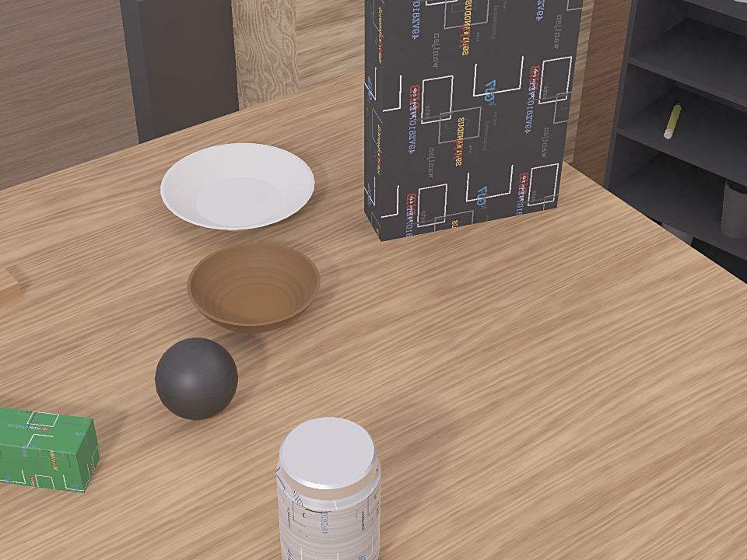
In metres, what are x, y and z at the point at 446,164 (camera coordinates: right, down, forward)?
(0.069, -0.110, 1.133)

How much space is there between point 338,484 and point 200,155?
0.555 m

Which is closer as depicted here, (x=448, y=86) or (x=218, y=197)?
(x=448, y=86)

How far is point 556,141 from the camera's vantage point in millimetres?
1159

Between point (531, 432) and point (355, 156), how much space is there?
17.08 inches

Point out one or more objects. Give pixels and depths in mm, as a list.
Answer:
- ball (196, 379): 934 mm
- bowl (254, 286): 1105 mm

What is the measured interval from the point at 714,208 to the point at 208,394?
1.748 metres

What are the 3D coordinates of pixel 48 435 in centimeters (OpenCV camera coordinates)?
(-24.5, 11.8, 90.0)

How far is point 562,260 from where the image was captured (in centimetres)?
114.6

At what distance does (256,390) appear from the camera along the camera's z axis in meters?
1.004

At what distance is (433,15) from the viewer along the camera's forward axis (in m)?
1.030

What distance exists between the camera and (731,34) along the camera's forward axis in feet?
7.788

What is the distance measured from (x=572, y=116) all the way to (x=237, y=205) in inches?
68.29

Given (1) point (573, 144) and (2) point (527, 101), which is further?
(1) point (573, 144)

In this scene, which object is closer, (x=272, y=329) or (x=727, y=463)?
(x=727, y=463)

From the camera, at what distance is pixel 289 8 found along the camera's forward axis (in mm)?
2188

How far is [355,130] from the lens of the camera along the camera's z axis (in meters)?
1.327

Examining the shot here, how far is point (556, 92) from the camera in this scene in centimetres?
112.3
